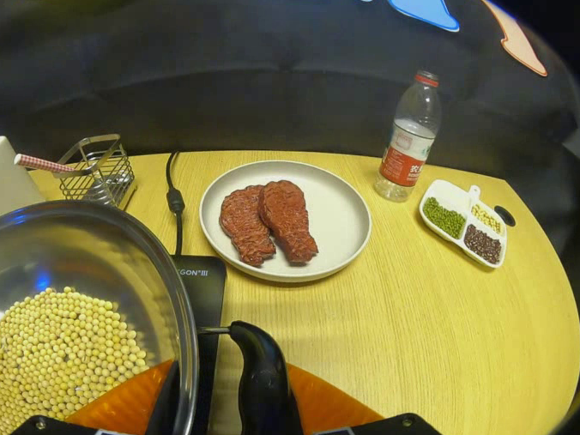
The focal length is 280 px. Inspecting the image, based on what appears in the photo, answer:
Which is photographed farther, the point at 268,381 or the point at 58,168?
the point at 58,168

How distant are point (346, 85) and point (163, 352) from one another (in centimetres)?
48.5

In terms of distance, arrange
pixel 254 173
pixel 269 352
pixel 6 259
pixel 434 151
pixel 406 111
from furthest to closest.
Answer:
pixel 434 151 > pixel 254 173 > pixel 406 111 > pixel 6 259 > pixel 269 352

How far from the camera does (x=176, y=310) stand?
11.1cm

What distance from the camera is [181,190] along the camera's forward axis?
391mm

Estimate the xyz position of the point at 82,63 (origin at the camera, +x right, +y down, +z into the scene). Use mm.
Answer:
(-296, -305, 281)

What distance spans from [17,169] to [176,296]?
35.5 centimetres

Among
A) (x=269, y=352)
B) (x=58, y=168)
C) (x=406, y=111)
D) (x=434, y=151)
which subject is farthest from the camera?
(x=434, y=151)

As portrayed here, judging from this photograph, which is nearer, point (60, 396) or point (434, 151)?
point (60, 396)

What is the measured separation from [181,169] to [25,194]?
0.26m

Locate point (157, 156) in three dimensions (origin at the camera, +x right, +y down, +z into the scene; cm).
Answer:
(-24.1, -13.8, 46.5)

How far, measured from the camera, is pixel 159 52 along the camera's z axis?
320 millimetres

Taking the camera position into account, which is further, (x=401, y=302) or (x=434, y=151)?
(x=434, y=151)

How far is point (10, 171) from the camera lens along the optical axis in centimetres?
21.7

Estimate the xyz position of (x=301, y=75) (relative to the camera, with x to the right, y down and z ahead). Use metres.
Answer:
(0.035, -0.265, 0.399)

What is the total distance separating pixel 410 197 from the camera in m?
0.43

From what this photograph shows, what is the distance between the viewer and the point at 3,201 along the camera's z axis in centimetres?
20.3

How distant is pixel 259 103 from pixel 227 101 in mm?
53

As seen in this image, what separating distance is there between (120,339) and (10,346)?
10.9cm

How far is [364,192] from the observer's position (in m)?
0.43

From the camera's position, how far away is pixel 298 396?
3.61 inches

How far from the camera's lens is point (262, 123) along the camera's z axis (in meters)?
0.47

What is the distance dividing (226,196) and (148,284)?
228mm
